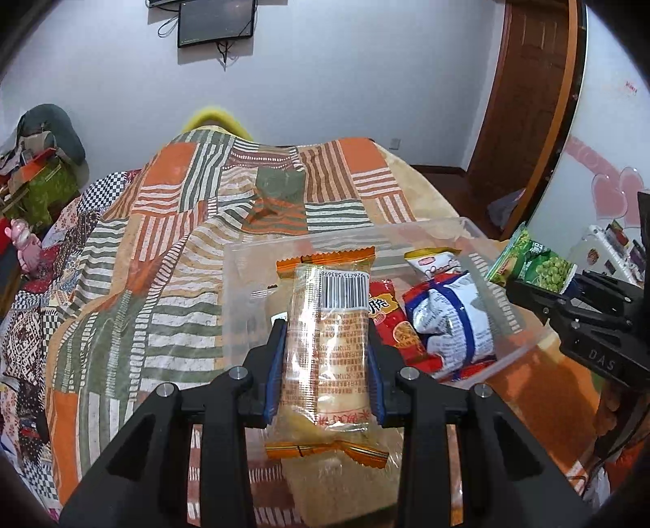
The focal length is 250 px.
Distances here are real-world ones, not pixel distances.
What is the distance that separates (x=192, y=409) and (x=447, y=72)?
2.18m

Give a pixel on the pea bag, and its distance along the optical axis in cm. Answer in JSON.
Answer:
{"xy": [532, 264], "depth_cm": 13.8}

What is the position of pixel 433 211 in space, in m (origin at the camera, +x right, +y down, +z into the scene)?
(0.237, -0.113, 0.509)

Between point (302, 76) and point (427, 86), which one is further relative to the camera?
point (427, 86)

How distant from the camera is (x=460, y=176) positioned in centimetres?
206.5

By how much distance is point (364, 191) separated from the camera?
0.55 meters

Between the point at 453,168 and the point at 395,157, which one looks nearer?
the point at 395,157

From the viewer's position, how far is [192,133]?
0.61 m

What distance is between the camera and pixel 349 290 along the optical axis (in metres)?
0.11

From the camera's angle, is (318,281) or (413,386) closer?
(413,386)

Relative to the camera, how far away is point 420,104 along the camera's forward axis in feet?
4.88

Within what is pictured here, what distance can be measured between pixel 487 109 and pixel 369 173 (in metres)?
1.96

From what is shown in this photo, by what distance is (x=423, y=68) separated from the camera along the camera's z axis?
1261 mm

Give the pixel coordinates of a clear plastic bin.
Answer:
(244, 293)

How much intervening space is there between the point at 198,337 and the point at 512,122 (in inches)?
90.56

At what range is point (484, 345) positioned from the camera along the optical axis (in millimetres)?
171

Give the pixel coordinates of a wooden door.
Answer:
(528, 89)

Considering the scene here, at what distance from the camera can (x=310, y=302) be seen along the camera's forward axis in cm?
11.0

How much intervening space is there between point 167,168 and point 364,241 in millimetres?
562

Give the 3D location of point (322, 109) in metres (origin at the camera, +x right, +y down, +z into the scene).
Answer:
(-0.022, -0.957, 1.345)
